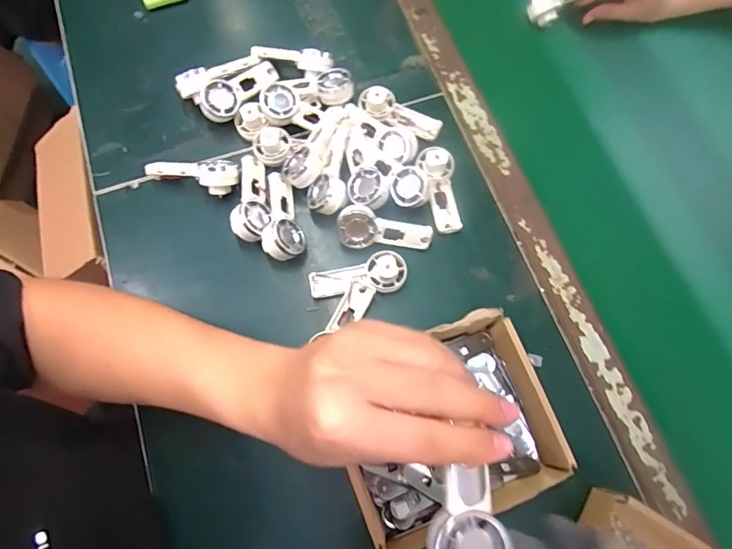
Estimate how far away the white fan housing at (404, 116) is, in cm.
47.2
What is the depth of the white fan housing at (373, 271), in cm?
41.6
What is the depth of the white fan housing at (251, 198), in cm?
43.2
